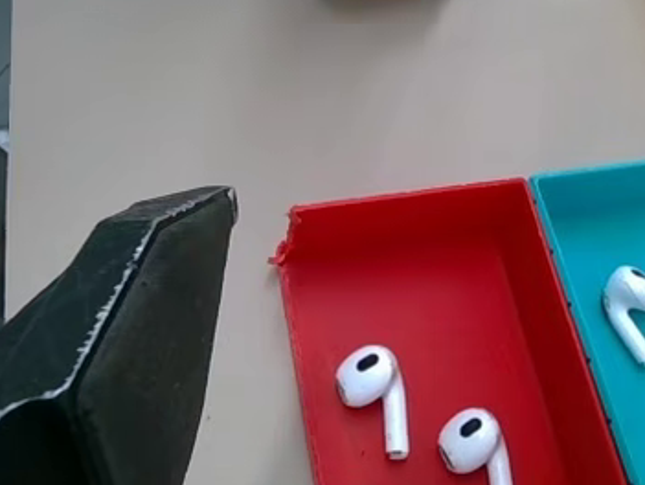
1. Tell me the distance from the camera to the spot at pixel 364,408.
roughly 21.2 cm
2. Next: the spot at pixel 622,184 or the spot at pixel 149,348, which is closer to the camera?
the spot at pixel 149,348
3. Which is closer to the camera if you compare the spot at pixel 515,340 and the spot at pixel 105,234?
the spot at pixel 105,234
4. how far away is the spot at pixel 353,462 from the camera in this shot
roughly 20.6 cm
